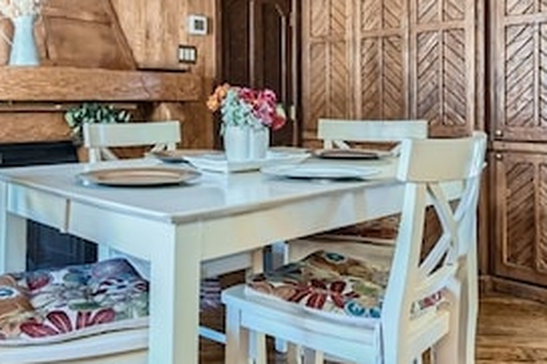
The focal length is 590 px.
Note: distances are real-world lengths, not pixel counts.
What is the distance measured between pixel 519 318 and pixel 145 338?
2.46 metres

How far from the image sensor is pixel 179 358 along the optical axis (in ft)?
4.47

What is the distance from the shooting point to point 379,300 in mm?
1662

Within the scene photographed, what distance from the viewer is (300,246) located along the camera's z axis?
233cm

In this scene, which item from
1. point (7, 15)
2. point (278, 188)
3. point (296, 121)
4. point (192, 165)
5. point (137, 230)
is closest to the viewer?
point (137, 230)

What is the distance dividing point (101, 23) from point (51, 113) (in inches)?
26.8

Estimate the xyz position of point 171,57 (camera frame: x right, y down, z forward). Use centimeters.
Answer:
(-66, -81, 366)

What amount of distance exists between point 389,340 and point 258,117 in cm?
83

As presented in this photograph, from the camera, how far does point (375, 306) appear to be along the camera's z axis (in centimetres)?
161

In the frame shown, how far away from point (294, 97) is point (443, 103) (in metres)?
1.17

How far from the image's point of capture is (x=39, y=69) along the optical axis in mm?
2693

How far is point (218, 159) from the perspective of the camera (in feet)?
6.98

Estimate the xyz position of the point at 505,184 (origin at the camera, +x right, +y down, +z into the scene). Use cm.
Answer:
(134, -1, 371)

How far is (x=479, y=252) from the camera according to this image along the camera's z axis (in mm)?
3835

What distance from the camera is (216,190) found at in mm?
1636

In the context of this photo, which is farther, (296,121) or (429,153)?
(296,121)

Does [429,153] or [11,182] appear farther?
[11,182]

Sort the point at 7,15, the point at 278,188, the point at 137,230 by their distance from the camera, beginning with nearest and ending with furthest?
the point at 137,230, the point at 278,188, the point at 7,15

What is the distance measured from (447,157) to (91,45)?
2.34 meters

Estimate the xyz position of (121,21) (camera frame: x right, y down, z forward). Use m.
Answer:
(-0.92, -0.97, 3.36)

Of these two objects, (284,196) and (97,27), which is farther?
(97,27)

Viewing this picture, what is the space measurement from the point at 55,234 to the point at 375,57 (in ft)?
8.03

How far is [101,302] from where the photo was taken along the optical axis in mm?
1559
